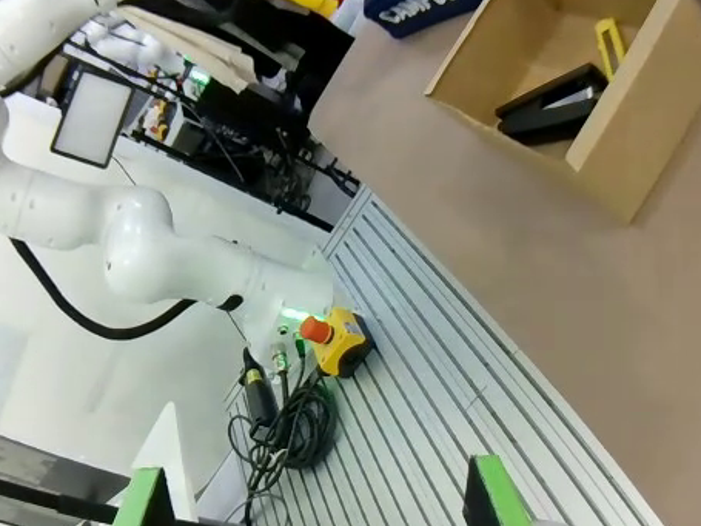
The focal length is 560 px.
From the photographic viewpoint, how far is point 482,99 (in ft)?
1.901

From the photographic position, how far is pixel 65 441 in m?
2.109

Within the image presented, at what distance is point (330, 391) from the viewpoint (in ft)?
2.915

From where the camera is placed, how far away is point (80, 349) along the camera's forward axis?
1.948m

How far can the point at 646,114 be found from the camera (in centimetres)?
36.8

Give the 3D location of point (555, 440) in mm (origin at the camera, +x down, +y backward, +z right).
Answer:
(180, -539, 217)

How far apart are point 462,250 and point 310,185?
96.74 inches

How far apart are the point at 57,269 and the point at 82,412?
0.678 meters

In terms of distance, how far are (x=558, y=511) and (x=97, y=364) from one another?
6.334ft

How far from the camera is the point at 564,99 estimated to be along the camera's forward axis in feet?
1.607

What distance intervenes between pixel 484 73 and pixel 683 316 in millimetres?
332

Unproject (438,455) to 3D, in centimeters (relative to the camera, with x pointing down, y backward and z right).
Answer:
(23.6, -66.0, 11.2)

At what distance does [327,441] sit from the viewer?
847 millimetres

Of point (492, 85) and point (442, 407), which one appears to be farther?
point (442, 407)

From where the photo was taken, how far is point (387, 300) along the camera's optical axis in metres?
0.861

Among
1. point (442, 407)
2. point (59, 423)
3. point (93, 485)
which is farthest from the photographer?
point (59, 423)

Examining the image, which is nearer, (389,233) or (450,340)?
(450,340)

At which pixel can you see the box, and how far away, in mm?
[646, 102], 363 mm
